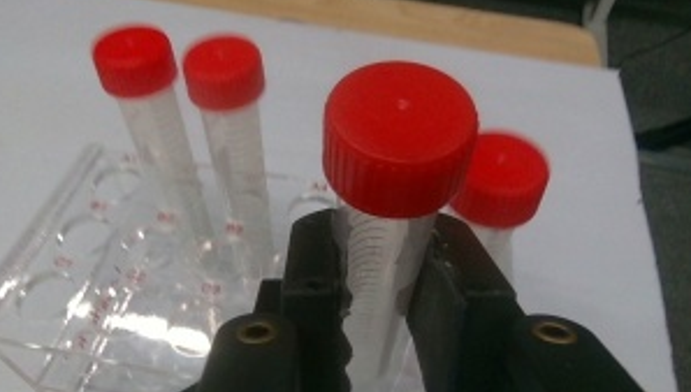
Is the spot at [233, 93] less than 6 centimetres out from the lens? No.
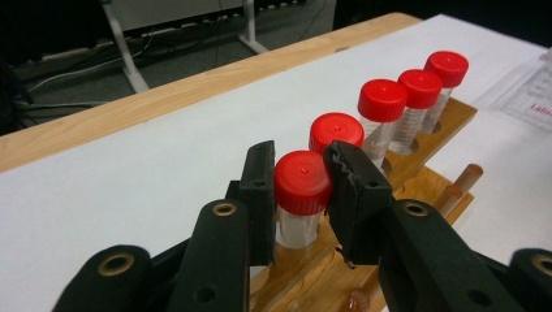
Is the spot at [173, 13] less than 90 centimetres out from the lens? No.
